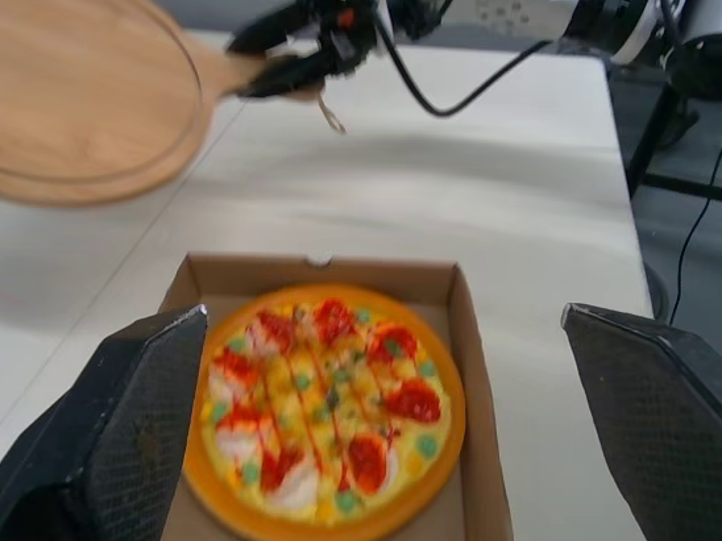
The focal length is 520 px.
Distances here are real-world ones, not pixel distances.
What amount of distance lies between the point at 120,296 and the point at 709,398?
396mm

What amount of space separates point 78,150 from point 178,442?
27.8 cm

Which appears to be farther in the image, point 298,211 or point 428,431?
point 298,211

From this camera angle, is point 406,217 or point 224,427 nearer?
point 224,427

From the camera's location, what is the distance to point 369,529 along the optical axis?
0.853 feet

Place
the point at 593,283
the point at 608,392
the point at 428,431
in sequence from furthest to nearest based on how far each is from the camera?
1. the point at 593,283
2. the point at 428,431
3. the point at 608,392

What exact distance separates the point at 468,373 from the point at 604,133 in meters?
0.362

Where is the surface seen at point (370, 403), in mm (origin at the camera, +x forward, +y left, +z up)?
(303, -6, -78)

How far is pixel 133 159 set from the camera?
1.042 feet

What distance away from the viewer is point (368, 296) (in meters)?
0.359

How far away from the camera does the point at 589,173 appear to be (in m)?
0.497

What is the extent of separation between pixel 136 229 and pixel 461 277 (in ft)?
0.925

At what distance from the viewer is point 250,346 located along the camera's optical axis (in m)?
0.331

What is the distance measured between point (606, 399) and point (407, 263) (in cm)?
27.3

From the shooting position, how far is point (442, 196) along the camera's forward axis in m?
0.469

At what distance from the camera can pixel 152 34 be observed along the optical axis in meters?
0.359

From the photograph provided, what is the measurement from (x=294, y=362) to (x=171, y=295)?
0.094 meters

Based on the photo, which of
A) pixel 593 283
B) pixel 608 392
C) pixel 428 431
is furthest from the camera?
pixel 593 283

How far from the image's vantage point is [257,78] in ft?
1.235

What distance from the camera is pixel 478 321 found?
1.240ft

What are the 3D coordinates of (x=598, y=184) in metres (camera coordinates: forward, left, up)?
(0.484, -0.219, 0.079)

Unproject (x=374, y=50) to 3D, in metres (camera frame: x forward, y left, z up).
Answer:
(0.365, -0.010, 0.155)

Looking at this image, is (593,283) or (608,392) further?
(593,283)
